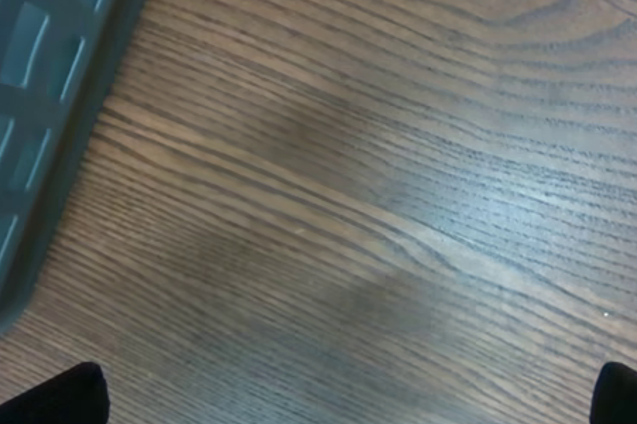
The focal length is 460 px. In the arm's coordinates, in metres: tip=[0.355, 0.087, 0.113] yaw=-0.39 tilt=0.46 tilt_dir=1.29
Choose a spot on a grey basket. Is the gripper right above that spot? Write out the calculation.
Grey basket: pixel (9, 36)
Going straight down, the gripper lands at: (355, 298)
Error right in the picture ≈ -0.103 m
Error up in the picture ≈ 0.090 m
Picture right, in the arm's axes = (cos(yaw), sin(yaw)) = (cos(-0.39), sin(-0.39)) = (0.925, -0.380)
Picture up, in the arm's axes = (-sin(yaw), cos(yaw)) = (0.380, 0.925)
Move = error right · picture right + error up · picture up = -0.103 · (0.925, -0.380) + 0.090 · (0.380, 0.925) = (-0.061, 0.122) m
New position = tip + move = (0.355, 0.087) + (-0.061, 0.122) = (0.294, 0.209) m
Length of the move = √((-0.061)² + 0.122²) = 0.136 m
Lined up (within 0.02 m)? 0.136 ≥ 0.02, so no
